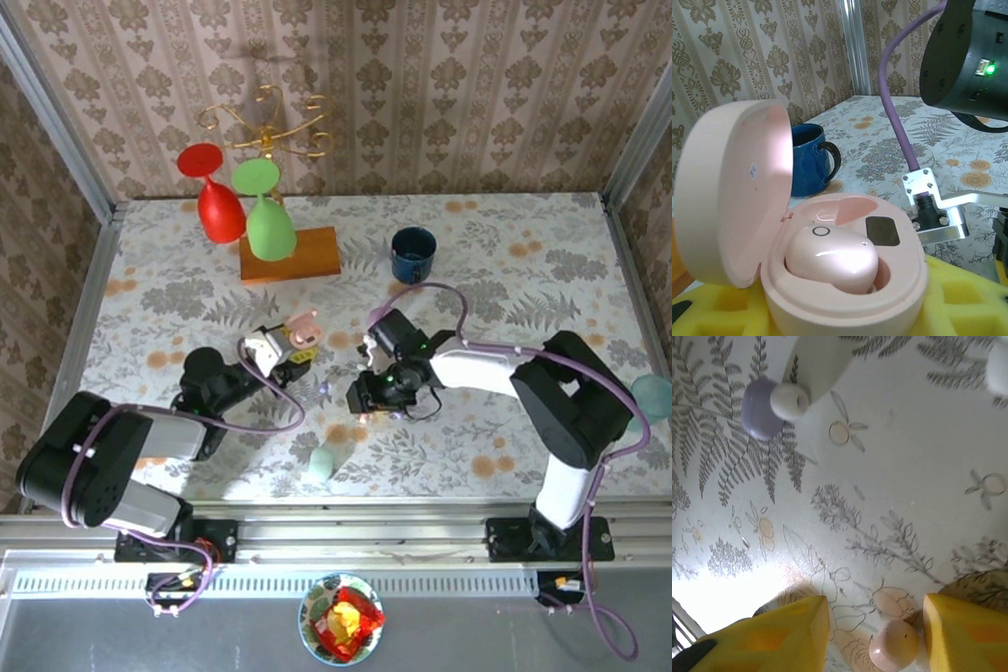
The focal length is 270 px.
Would a 11 mm advance of the TCP along its approach vector fall short of the lavender earbud at 759,412? Reply YES or NO.
YES
Sideways and up-down adjustment to point the claw at the pink earbud at 893,644?
5 mm to the right / 7 mm down
left or right of the jaws: the lavender earbud at 759,412
Left
